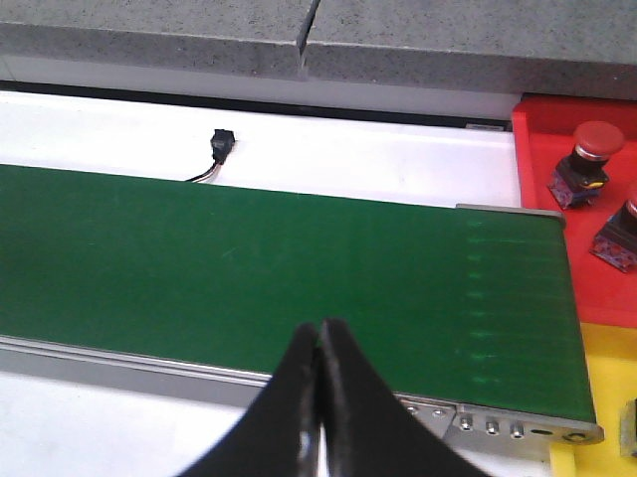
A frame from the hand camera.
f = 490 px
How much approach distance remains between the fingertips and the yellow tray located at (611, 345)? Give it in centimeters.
21

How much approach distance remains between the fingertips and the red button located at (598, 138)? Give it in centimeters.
30

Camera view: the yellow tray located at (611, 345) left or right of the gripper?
right

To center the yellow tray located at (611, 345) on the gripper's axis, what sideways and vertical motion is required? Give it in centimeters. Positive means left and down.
[-21, 13]

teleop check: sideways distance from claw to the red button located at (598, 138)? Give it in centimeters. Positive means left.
-22

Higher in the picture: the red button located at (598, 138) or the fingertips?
the red button located at (598, 138)

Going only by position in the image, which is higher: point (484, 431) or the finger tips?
the finger tips

